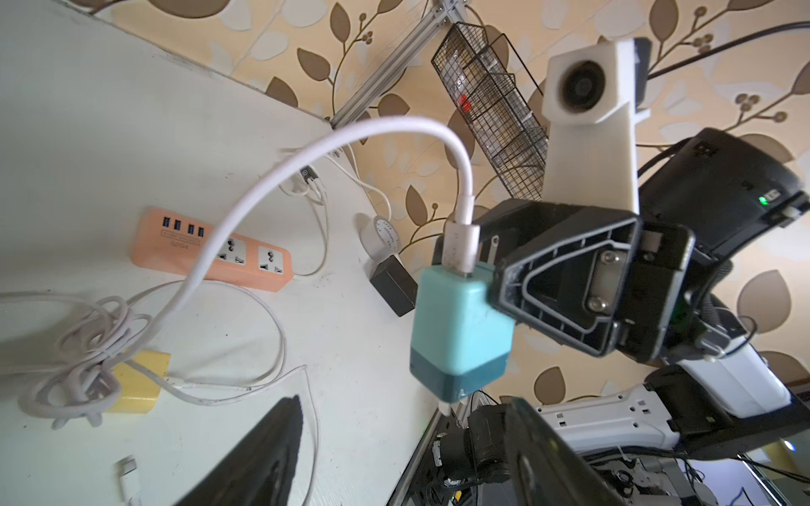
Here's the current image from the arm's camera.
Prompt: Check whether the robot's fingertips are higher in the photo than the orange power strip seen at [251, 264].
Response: No.

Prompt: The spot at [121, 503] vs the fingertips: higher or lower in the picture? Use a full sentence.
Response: The spot at [121, 503] is lower in the picture.

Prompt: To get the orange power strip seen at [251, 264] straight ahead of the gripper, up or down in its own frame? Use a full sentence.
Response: In gripper coordinates, pointing straight at the orange power strip seen at [251, 264] requires the gripper to move down.

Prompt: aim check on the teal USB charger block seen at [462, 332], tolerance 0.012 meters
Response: No.

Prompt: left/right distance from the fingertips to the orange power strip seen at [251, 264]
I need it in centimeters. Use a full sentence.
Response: The side-to-side move that centers the gripper on the orange power strip seen at [251, 264] is 18.3 centimeters to the left.

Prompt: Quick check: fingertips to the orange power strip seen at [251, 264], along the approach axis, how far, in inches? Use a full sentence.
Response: To be level with the orange power strip seen at [251, 264], the gripper must still advance 9.3 inches.

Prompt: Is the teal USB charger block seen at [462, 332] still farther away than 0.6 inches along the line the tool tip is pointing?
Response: Yes.

